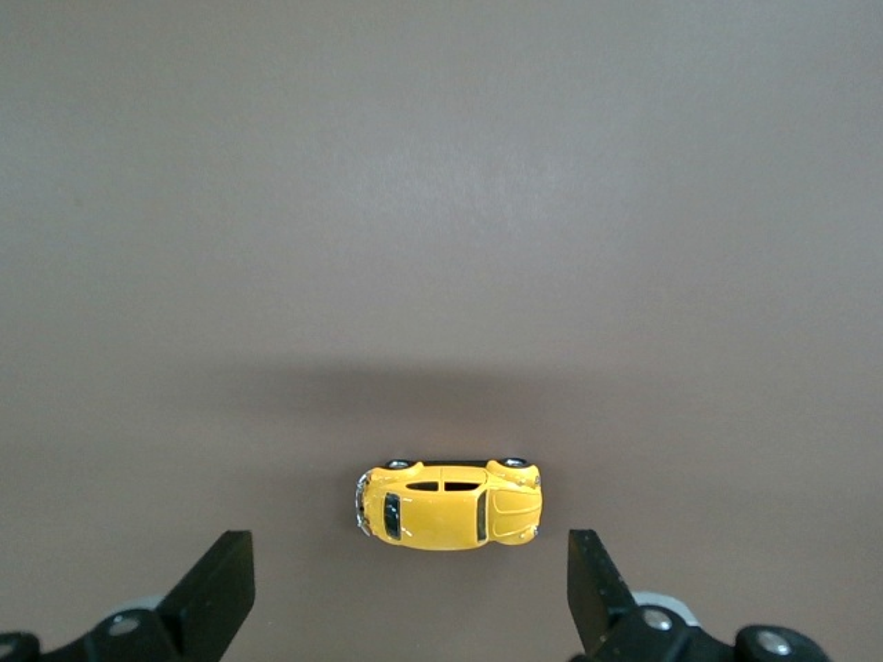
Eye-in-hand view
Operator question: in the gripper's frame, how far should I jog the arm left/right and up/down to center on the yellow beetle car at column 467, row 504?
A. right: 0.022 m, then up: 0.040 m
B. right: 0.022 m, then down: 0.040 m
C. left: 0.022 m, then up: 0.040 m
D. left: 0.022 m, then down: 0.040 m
B
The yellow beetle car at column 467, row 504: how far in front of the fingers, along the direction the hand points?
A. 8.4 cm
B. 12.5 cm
B
